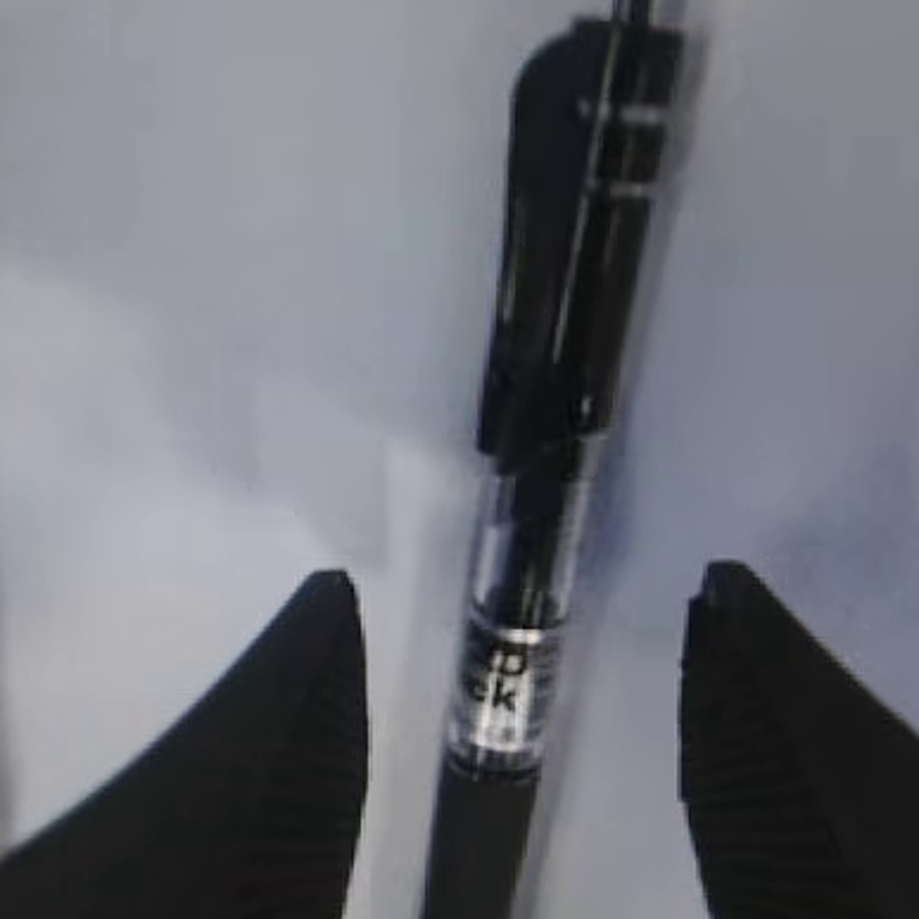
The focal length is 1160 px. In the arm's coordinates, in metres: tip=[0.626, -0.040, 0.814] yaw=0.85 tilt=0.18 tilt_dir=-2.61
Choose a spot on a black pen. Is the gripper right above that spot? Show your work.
Black pen: pixel (561, 447)
Where the gripper would land: (525, 566)
Offset right in the picture ≈ 0.004 m
Offset up in the picture ≈ 0.014 m
Picture right, in the arm's axes = (cos(yaw), sin(yaw)) = (cos(0.85), sin(0.85)) = (0.660, 0.751)
Picture up, in the arm's axes = (-sin(yaw), cos(yaw)) = (-0.751, 0.660)
Move = offset right · picture right + offset up · picture up = 0.004 · (0.660, 0.751) + 0.014 · (-0.751, 0.660) = (-0.008, 0.012) m
Target = tip + move = (0.626, -0.040) + (-0.008, 0.012) = (0.618, -0.028) m
Length of the move = √((-0.008)² + 0.012²) = 0.014 m
Lined up (within 0.02 m)? 0.014 < 0.02, so yes
